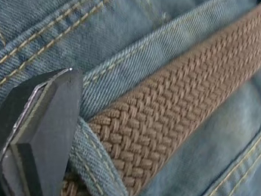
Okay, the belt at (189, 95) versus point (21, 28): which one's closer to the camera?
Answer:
point (21, 28)
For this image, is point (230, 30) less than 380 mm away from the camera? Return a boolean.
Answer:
true
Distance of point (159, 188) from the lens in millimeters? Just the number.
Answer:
124
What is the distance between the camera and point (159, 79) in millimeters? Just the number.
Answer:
120
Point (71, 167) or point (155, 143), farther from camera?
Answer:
point (155, 143)
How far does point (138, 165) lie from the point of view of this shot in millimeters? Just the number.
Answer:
105
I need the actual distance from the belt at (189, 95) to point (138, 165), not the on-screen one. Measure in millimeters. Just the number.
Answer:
40
